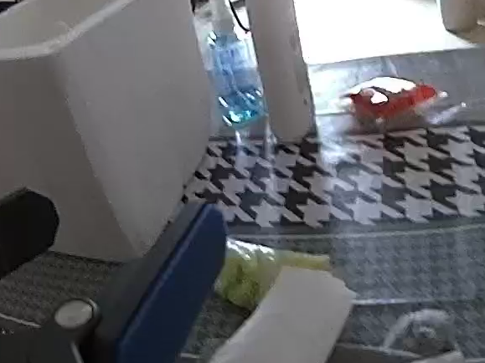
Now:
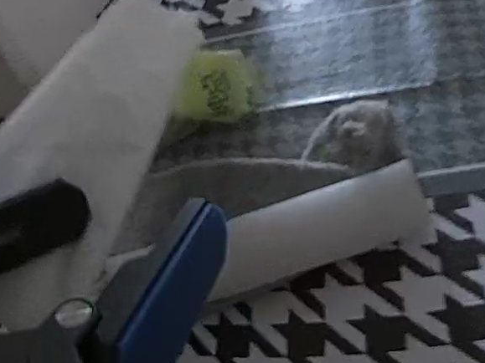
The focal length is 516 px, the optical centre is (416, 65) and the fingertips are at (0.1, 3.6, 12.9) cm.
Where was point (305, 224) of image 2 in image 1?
out of view
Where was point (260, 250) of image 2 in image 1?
out of view
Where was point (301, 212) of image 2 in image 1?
out of view
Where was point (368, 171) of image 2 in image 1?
[431, 357]
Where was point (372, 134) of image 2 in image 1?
[438, 336]
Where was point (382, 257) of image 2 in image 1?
out of view
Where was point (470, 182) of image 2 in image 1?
out of view
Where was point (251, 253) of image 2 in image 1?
out of view
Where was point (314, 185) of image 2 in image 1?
out of view
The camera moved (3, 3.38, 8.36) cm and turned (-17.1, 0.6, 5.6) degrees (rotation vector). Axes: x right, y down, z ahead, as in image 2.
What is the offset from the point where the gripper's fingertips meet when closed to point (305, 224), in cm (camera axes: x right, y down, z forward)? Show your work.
Same point in image 1: out of view, so can't triangulate
Estimated depth ~ 13.8 cm
Right of the camera ~ -3.1 cm
Down from the camera ~ 4.5 cm
From the fingertips = (right, down, depth) - fingertips = (-3.1, 4.5, 13.8) - (0.1, 3.6, 12.9) = (-3.2, 0.9, 0.9) cm
Would the fingertips close on that exact spot? maybe
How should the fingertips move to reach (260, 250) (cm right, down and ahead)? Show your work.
Same point in image 1: out of view, so can't triangulate
Estimated depth ~ 13.6 cm
Right of the camera ~ -4.5 cm
Down from the camera ~ 5.3 cm
From the fingertips = (right, down, depth) - fingertips = (-4.5, 5.3, 13.6) - (0.1, 3.6, 12.9) = (-4.6, 1.7, 0.7) cm
Would the fingertips close on that exact spot? no
